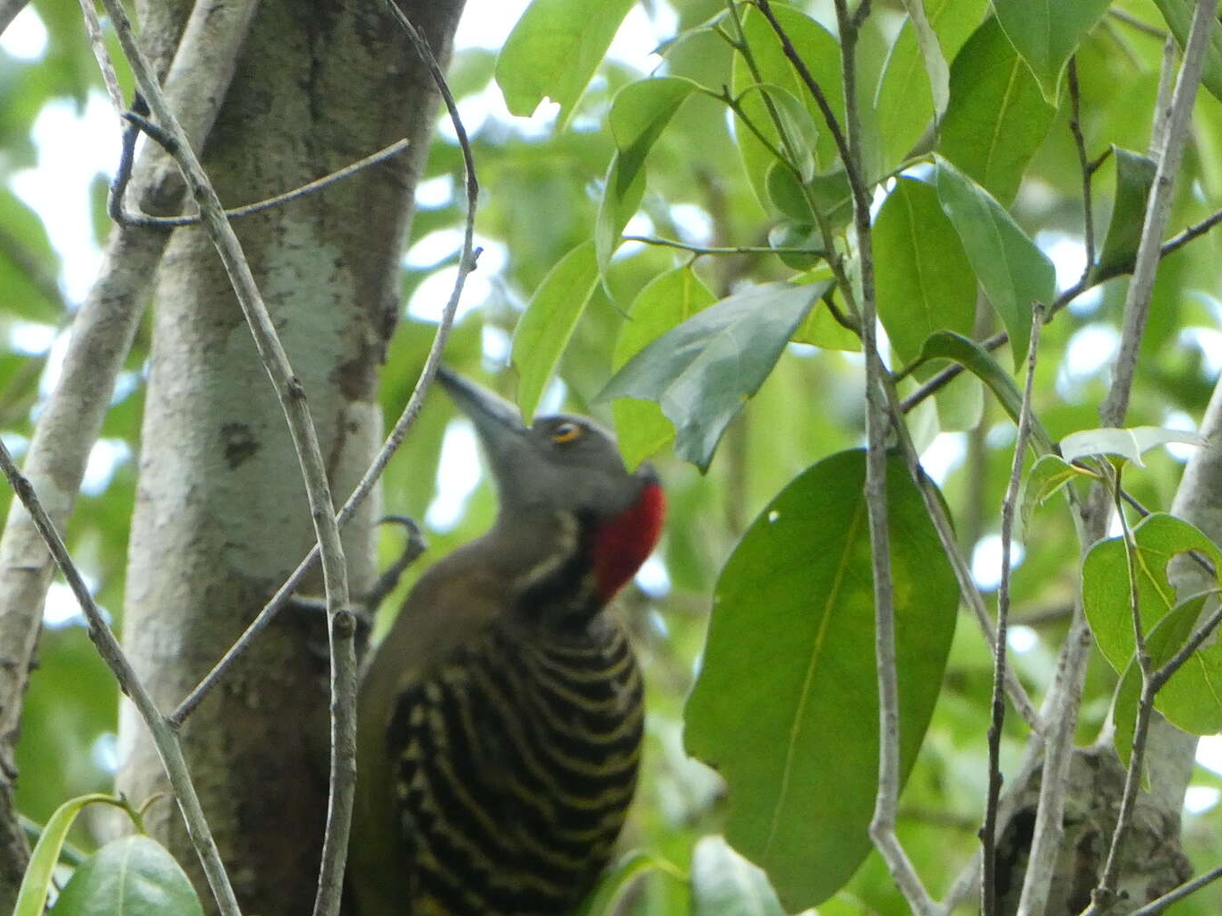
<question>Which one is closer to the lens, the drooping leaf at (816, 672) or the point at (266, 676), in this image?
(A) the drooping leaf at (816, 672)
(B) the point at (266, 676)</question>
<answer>A</answer>
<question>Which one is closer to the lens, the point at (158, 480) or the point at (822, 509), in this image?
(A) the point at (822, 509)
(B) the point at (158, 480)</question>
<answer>A</answer>
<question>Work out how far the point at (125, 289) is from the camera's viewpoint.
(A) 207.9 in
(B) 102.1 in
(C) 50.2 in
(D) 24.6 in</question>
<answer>D</answer>
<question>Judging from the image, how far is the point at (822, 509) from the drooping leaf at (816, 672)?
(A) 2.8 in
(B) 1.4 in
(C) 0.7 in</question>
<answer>B</answer>
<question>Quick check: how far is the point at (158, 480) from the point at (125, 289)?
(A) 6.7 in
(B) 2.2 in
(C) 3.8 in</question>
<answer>C</answer>
